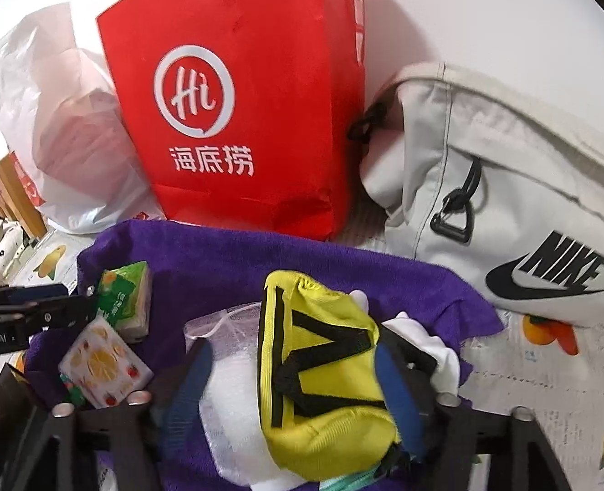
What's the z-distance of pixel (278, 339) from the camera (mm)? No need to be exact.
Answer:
128
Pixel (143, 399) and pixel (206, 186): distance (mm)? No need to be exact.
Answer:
228
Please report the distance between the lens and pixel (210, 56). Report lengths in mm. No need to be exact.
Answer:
166
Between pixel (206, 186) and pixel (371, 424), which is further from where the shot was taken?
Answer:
pixel (206, 186)
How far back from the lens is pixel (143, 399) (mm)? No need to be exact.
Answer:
64
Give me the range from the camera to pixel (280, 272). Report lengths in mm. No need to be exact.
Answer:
166
